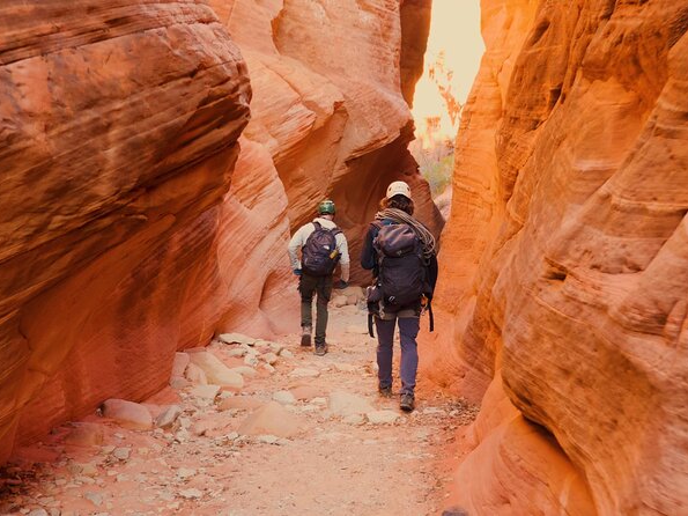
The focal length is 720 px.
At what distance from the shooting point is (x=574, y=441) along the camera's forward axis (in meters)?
3.20

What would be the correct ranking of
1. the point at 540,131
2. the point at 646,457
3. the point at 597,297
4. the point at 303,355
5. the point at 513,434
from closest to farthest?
the point at 646,457, the point at 597,297, the point at 513,434, the point at 540,131, the point at 303,355

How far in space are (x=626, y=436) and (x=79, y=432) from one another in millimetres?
3770

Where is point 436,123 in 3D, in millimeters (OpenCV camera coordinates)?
(5370, -7818, 41545)

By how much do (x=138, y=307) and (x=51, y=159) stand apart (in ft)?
8.94

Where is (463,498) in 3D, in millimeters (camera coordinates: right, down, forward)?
(687, 1384, 4126)

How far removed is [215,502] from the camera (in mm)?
4351

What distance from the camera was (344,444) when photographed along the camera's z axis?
5.31 metres

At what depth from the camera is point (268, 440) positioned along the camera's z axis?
5.38 meters

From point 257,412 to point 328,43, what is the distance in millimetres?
10595

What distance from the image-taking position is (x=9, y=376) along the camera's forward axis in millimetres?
3887

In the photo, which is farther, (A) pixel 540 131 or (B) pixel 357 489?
(A) pixel 540 131

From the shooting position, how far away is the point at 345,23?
15073 millimetres

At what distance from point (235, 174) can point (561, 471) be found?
7.56 meters

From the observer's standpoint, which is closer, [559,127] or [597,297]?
[597,297]

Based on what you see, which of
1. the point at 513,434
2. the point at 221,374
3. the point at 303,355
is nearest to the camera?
the point at 513,434

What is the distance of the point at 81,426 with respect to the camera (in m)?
5.16

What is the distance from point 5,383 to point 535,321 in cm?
282

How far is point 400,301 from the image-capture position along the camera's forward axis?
6100 millimetres

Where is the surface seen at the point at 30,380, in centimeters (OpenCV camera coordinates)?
(-184, 72, 427)

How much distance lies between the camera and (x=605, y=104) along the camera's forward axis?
3.71 m

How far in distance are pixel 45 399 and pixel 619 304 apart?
3.86 metres
